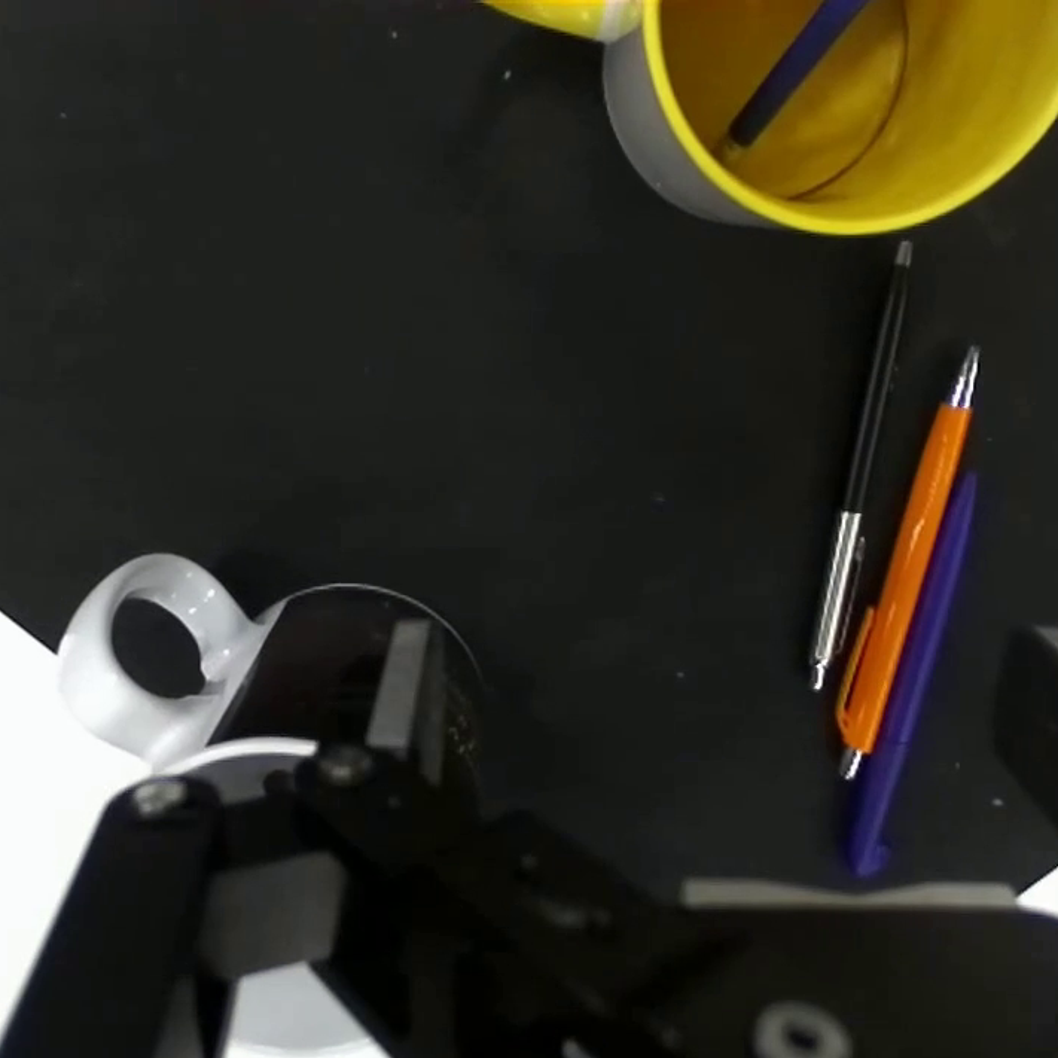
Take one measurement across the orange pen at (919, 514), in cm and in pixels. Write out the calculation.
Actual span ≈ 14.0 cm
Edges: (841, 773), (970, 347)
Apparent span = √((970 − 841)² + (773 − 347)²) = 445 px
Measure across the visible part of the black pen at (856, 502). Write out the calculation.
Actual span ≈ 13.6 cm
Edges: (817, 689), (911, 243)
Apparent span = √((911 − 817)² + (689 − 243)²) = 456 px
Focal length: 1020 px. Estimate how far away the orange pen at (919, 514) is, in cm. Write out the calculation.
Depth = focal length × actual span ÷ apparent span = 1020 × 14.0 ÷ 445 = 32.1 cm
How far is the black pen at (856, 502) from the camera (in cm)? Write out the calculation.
Depth = focal length × actual span ÷ apparent span = 1020 × 13.6 ÷ 456 = 30.4 cm
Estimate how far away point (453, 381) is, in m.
0.30
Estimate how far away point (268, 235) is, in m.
0.29
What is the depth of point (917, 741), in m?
0.33
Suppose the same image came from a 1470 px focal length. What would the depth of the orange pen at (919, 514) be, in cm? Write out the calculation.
Depth = focal length × actual span ÷ apparent span = 1470 × 14.0 ÷ 445 = 46.2 cm
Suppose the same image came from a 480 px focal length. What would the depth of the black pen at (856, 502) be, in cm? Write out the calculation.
Depth = focal length × actual span ÷ apparent span = 480 × 13.6 ÷ 456 = 14.3 cm
